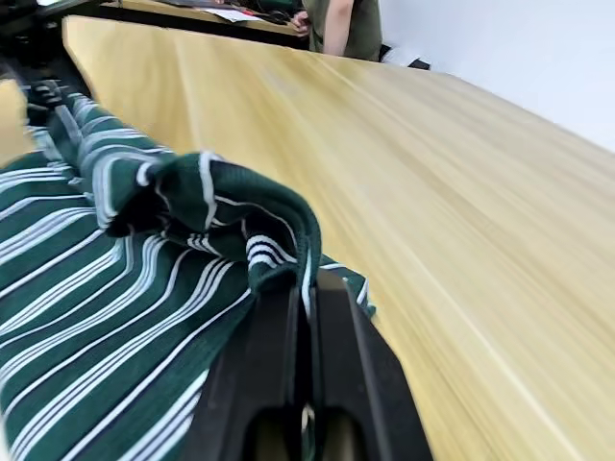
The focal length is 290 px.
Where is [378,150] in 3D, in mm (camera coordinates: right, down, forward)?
(95, -133, 397)

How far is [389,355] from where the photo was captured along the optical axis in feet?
0.209

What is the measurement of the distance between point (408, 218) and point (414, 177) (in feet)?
0.315

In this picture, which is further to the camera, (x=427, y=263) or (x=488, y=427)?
(x=427, y=263)

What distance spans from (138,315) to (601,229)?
47.7cm

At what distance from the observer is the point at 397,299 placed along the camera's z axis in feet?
0.674

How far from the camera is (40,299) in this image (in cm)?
15.2

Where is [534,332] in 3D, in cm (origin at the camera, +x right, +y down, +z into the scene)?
(15.8, 5.9, 20.4)

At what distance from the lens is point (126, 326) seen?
0.490ft

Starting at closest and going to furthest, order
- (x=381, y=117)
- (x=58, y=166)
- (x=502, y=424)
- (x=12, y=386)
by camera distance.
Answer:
(x=12, y=386)
(x=502, y=424)
(x=58, y=166)
(x=381, y=117)

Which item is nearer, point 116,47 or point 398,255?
point 398,255

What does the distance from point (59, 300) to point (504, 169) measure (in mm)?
519

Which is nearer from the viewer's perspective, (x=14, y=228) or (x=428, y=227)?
(x=14, y=228)

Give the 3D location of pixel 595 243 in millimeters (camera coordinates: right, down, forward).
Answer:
(311, -5, 313)

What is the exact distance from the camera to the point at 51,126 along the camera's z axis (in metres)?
0.231

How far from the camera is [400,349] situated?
0.176 meters

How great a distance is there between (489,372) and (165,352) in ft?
0.598

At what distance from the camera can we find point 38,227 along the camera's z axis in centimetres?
18.0

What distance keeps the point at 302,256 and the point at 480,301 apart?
0.626 feet

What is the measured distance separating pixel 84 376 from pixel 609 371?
1.010ft

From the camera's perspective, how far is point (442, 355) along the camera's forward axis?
0.178 m

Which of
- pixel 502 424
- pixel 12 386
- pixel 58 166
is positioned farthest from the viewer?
pixel 58 166

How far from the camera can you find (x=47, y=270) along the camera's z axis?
16.3cm
